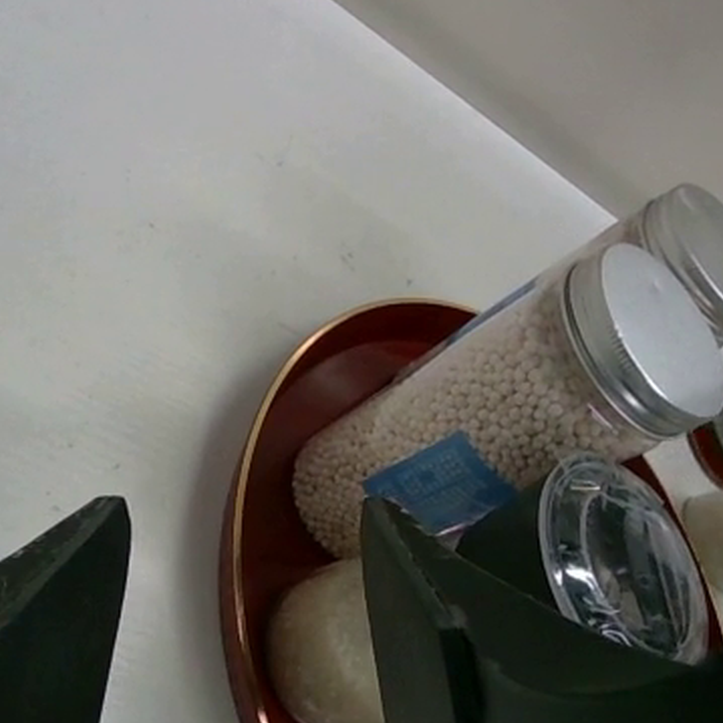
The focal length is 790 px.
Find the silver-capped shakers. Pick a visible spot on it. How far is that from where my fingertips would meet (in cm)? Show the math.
Where the fingertips would meet: pixel (242, 515), depth ≈ 14.9 cm
Silver-capped shakers: pixel (635, 337), depth ≈ 20.7 cm
Forward = object depth − fingertip depth = 20.7 − 14.9 = 5.8 cm
Right of the fingertips ≈ 10.2 cm
Down from the fingertips ≈ -4.1 cm
Total distance = √(forward² + right² + down²) = √(5.8² + 10.2² + (-4.1)²) = 12.4 cm
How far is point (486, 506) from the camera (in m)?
0.25
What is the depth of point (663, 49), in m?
0.53
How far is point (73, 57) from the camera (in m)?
0.35
